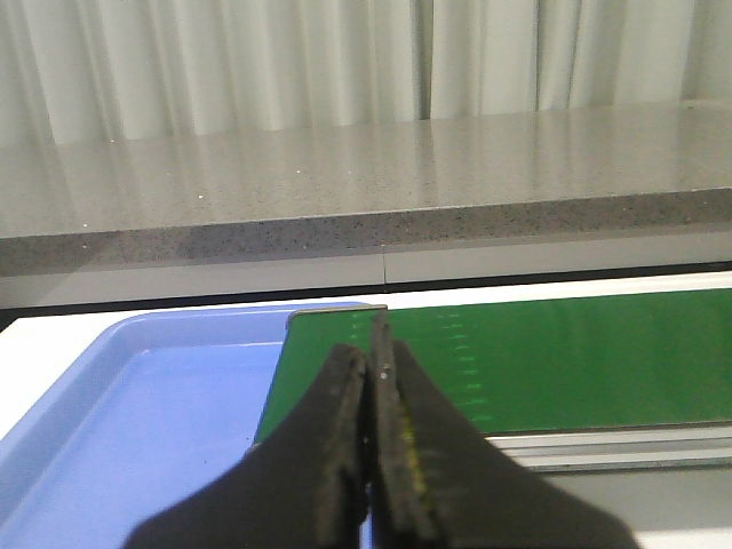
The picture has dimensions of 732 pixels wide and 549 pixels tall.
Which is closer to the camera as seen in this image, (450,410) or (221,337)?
(450,410)

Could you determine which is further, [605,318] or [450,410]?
[605,318]

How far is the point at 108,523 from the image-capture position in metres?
0.346

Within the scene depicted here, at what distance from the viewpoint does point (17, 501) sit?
0.360 m

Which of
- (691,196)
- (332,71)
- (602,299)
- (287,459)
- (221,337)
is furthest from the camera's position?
(332,71)

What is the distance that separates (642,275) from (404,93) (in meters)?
0.614

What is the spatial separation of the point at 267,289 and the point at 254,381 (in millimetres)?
171

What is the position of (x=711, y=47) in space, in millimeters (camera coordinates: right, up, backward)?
(680, 397, -1113)

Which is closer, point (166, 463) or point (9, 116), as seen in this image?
point (166, 463)

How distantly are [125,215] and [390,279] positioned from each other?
1.025 ft

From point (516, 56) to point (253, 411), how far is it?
2.871 ft

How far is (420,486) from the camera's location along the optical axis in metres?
0.066

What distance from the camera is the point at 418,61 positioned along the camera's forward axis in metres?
1.061

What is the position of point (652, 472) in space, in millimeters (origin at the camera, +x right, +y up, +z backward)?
(180, -141, -356)

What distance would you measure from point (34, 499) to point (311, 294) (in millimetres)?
331

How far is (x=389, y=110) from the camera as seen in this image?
1.104 m

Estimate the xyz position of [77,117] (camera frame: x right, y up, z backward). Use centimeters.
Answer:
(-55.6, 25.3, -108.6)

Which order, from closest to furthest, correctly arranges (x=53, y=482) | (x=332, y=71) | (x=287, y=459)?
(x=287, y=459) → (x=53, y=482) → (x=332, y=71)

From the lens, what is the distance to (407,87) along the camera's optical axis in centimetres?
108.1

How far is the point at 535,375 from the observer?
1.135ft

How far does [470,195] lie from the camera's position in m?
0.629

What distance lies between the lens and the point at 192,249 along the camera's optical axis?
609 mm

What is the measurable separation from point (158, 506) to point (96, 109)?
3.058 feet
